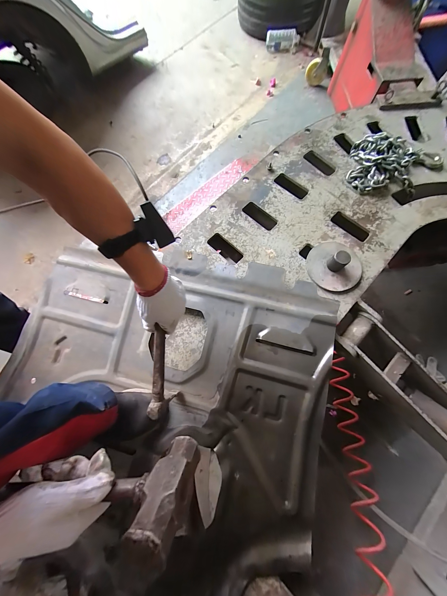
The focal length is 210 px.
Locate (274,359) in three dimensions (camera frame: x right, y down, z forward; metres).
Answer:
(0.117, 0.140, 0.513)

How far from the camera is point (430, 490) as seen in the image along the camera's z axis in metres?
0.903

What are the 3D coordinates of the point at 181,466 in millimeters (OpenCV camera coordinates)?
(-51, 199, 268)

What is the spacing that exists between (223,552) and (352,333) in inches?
20.86

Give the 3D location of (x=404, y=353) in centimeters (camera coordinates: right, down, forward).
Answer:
(46.5, 14.0, 57.3)

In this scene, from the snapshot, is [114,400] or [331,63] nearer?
[114,400]

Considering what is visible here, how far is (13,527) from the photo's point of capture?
0.797 feet

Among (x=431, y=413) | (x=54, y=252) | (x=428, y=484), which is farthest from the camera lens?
(x=54, y=252)

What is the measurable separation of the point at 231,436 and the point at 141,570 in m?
0.274

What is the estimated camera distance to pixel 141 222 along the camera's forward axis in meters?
0.307

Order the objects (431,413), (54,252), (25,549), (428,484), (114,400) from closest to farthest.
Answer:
(25,549)
(114,400)
(431,413)
(428,484)
(54,252)

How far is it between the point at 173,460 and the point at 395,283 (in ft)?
4.272

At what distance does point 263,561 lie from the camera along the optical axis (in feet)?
1.434

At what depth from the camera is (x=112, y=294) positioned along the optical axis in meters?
0.576

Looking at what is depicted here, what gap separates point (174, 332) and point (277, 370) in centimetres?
26.6

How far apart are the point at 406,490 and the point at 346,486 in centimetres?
28.4

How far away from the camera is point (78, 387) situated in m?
0.422

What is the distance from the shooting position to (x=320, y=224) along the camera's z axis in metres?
0.630

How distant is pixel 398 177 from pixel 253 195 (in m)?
0.444

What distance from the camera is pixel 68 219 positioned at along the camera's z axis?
0.286m

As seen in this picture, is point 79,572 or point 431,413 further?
point 431,413

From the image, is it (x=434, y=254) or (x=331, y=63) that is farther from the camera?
(x=331, y=63)

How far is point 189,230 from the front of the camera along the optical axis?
63.4 cm
